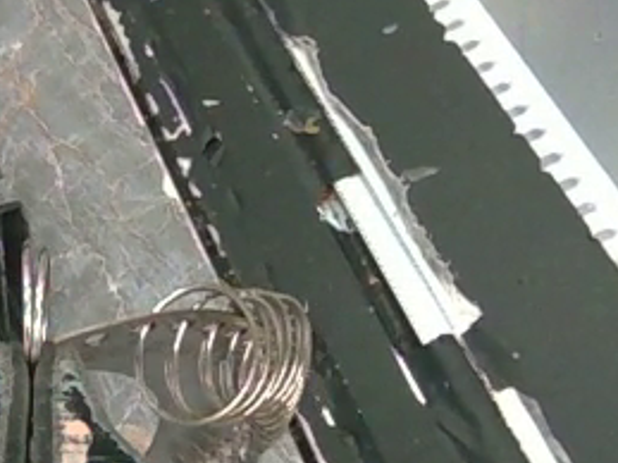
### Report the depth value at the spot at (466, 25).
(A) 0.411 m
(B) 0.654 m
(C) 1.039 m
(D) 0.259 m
A

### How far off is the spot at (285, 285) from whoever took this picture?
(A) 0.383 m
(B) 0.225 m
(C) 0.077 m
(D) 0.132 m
A

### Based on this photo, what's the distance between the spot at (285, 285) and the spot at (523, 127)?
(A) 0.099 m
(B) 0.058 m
A

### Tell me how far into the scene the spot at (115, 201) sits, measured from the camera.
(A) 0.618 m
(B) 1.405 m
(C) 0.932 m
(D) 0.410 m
D

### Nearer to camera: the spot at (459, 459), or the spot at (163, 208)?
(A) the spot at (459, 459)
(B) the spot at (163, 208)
A

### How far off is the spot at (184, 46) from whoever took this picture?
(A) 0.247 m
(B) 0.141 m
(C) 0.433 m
C

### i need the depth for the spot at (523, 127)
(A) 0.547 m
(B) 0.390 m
B

